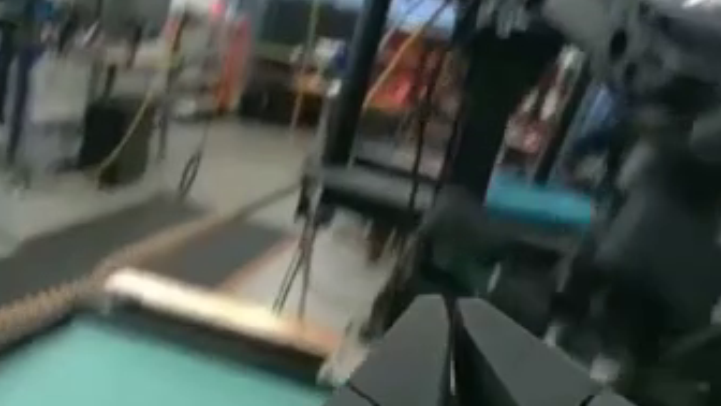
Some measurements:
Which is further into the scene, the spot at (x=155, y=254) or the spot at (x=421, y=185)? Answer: the spot at (x=155, y=254)
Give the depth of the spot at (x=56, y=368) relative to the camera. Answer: 67.7 cm
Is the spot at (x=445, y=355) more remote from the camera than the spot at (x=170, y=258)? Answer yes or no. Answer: no
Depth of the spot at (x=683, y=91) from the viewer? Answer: 33.4 cm
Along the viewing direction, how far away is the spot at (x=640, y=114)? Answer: 34.0 cm
